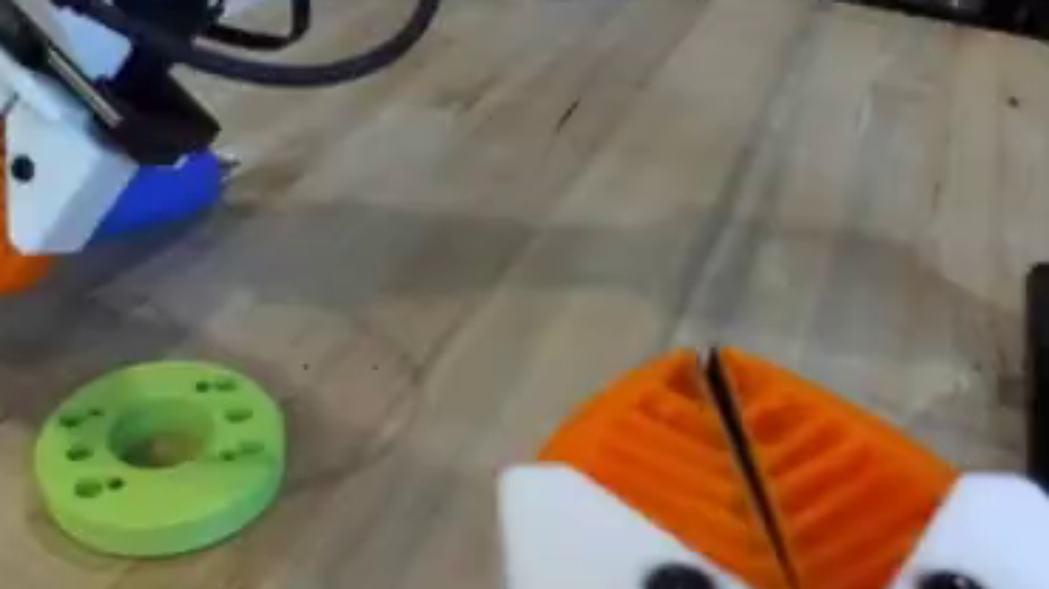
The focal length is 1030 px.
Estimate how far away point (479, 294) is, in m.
0.510
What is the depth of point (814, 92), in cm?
74.2
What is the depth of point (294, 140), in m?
0.628
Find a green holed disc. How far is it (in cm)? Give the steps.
Pixel: (163, 442)
Edges: (35, 459), (282, 459)
Size in the image = 282 − 35 = 247 px
Real size ≈ 8.9 cm
Depth = focal length × real size / size in the image = 1030 × 8.9 / 247 = 37.1 cm
